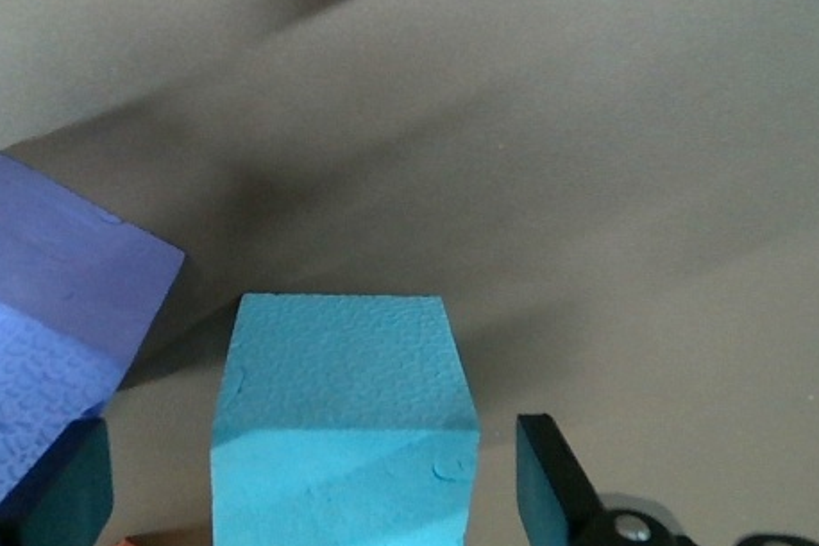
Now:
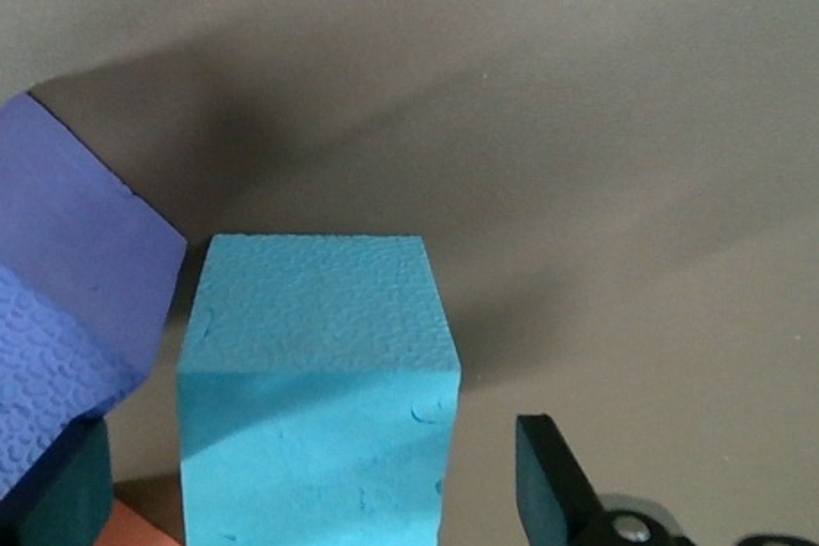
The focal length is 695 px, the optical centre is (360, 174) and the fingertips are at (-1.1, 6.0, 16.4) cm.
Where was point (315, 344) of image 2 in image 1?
[342, 403]
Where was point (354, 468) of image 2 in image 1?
[378, 524]
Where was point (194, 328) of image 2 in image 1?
[227, 386]
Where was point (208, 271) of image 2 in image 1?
[239, 329]
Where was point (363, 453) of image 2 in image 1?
[387, 510]
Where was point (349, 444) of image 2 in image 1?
[374, 501]
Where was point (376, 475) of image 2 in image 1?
[399, 531]
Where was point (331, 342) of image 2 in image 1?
[357, 401]
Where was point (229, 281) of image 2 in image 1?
[259, 340]
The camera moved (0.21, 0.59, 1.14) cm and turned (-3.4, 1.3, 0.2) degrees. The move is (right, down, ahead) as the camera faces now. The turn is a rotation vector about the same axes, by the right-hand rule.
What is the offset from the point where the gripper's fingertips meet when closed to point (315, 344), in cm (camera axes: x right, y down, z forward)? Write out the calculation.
Match in image 1: (342, 403)
Lens distortion: small
Corrected for the turn = (342, 403) rotated by (3.4, -1.3, -0.2) degrees = (327, 358)
Disparity in y = 358 − 344 = 14 px
Pixels from centre = 358 − 174 = 184 px
Depth = (focal length × move down − pixels from centre × move ahead) ÷ disparity = (695 × 0.59 − 184 × 1.14) ÷ 14 = (410.05 − 209.76) ÷ 14 = 200.29 ÷ 14 = 14.3 cm
Right of the camera = (x − centre x) × depth ÷ focal length = (315 − 360) × 14.3 ÷ 695 = -0.9 cm
Down from the camera = (y − centre y) × depth ÷ focal length = (344 − 174) × 14.3 ÷ 695 = 3.5 cm
From the fingertips = (right, down, depth) − fingertips = (-0.9, 3.5, 14.3) − (-1.1, 6.0, 16.4) = (0.2, -2.5, -2.1) cm
Would the fingertips close on that exact spot? no
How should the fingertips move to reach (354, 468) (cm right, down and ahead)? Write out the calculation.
Match in image 1: (378, 524)
Lens distortion: small
Corrected for the turn = (378, 524) rotated by (3.4, -1.3, -0.2) degrees = (363, 474)
Disparity in x = 363 − 354 = 9 px, too small to triangulate
Depth by eye ≈ 14.9 cm
Right of the camera = (x − centre x) × depth ÷ focal length = (354 − 360) × 14.9 ÷ 695 = -0.1 cm
Down from the camera = (y − centre y) × depth ÷ focal length = (468 − 174) × 14.9 ÷ 695 = 6.3 cm
From the fingertips = (right, down, depth) − fingertips = (-0.1, 6.3, 14.9) − (-1.1, 6.0, 16.4) = (1.0, 0.3, -1.5) cm
Would the fingertips close on that exact spot? yes
